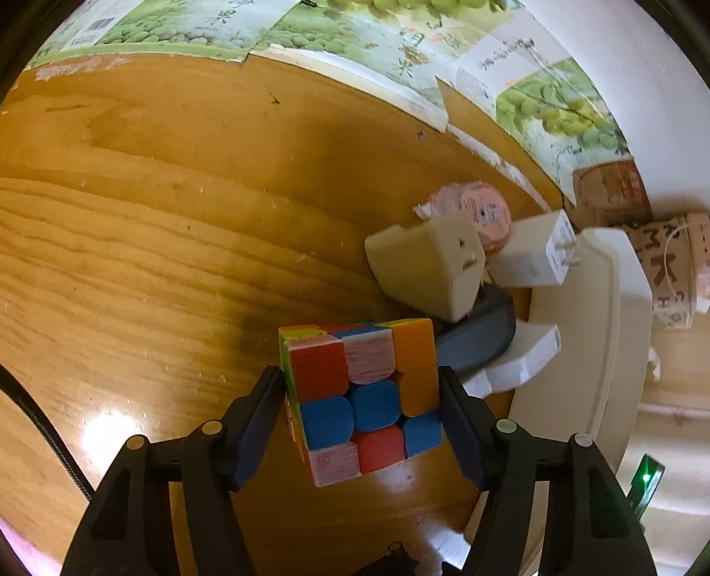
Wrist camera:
(1) Which is farther out, the puzzle cube at (363, 391) or the wooden table at (149, 221)?
Solution: wooden table
(2) Any idea how far the puzzle cube at (363, 391) is from the white charger at (534, 258) in mm?
Solution: 136
(3) What's the depth to the beige block at (425, 272) in mm?
Solution: 112
(4) How far is the spot at pixel (186, 337) from where the picture was taken in mm?
Solution: 117
